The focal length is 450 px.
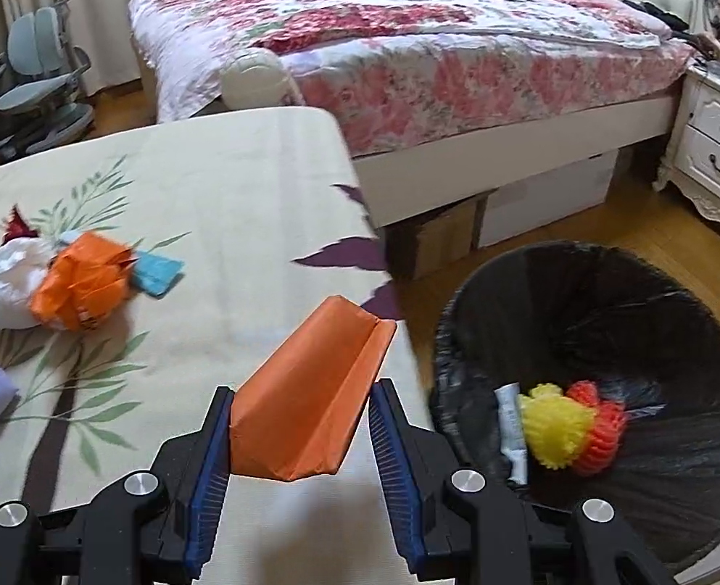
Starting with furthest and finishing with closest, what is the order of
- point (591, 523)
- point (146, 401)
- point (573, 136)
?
1. point (573, 136)
2. point (146, 401)
3. point (591, 523)

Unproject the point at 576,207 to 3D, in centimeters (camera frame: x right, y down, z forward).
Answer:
(73.2, -27.7, 134.8)

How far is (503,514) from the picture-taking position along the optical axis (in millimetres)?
70

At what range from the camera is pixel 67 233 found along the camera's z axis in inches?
9.11

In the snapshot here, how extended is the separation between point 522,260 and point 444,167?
1.923ft

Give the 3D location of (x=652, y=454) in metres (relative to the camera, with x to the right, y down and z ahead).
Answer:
(0.232, 0.123, 0.276)

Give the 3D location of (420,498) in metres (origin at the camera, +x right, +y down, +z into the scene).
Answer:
(0.012, 0.038, 0.077)

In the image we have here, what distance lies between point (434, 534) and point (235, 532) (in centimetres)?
9.4

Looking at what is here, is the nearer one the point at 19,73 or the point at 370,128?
the point at 370,128

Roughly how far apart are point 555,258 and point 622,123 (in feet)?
3.772

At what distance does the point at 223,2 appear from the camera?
39.18 inches

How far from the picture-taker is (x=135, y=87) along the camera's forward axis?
2.406 metres

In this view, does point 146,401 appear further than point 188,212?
No

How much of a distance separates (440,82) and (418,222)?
0.350 meters

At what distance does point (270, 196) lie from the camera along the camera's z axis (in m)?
0.275

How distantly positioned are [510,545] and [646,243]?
1560mm

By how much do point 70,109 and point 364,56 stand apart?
7.352 feet

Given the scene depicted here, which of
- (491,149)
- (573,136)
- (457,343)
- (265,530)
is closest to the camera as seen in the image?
(265,530)

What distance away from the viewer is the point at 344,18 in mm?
663

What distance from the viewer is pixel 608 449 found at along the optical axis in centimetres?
27.6

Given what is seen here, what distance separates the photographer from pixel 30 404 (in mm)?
157

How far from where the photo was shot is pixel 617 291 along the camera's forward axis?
35.2cm
